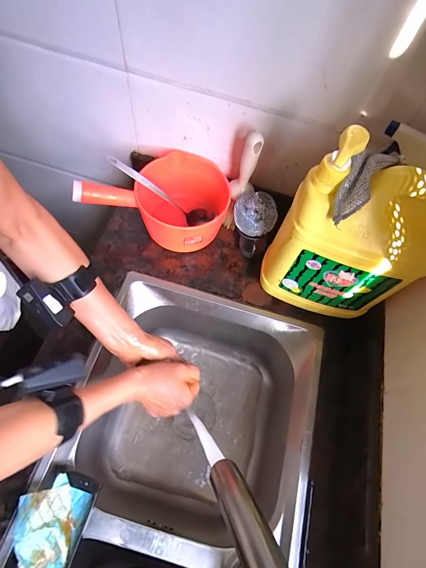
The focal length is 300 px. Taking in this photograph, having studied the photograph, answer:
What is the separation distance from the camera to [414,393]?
17.82 inches

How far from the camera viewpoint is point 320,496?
469 mm

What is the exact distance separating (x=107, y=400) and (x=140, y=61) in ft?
1.688

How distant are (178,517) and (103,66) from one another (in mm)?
799

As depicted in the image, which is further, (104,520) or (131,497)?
(131,497)

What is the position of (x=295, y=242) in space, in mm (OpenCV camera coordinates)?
(115, -57, 419)

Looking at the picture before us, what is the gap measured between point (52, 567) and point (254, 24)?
705 millimetres

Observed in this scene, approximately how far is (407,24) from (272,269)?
48.3 cm

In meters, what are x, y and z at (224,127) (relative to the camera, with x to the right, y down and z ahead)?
(0.021, -0.278, 0.535)

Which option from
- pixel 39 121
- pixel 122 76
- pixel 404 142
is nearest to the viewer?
pixel 404 142

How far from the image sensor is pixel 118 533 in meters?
0.439

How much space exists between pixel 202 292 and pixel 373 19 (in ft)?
1.433

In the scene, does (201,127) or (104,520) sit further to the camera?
(201,127)

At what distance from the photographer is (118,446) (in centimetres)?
61.4

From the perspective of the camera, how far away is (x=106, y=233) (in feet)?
2.037

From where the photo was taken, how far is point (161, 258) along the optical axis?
1.989 ft

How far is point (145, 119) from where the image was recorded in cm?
56.4

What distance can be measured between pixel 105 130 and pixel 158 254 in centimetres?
27.4

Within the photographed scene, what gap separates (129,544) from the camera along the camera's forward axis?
1.429 feet

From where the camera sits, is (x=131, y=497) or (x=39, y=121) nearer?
(x=131, y=497)

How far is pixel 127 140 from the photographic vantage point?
61.5 centimetres

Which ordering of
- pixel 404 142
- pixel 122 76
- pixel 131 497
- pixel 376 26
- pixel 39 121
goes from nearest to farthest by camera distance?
pixel 376 26 → pixel 404 142 → pixel 122 76 → pixel 131 497 → pixel 39 121

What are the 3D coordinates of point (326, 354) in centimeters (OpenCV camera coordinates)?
(21.3, 13.3, 56.4)
